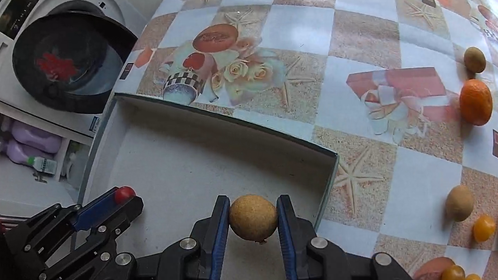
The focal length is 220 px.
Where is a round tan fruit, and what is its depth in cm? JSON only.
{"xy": [254, 218], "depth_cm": 10.2}
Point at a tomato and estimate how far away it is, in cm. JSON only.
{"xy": [125, 193], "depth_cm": 16.2}
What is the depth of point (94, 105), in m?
0.65
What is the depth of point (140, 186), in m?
0.18
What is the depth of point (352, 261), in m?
0.07
